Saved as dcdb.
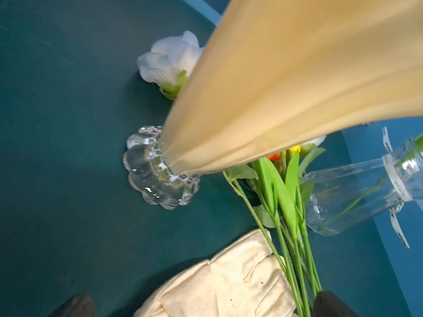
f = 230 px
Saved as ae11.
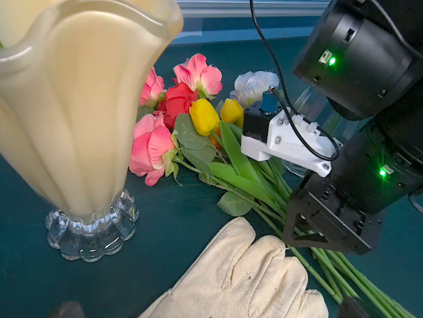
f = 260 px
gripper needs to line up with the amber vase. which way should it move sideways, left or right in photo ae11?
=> left
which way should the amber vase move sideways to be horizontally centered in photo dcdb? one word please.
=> left
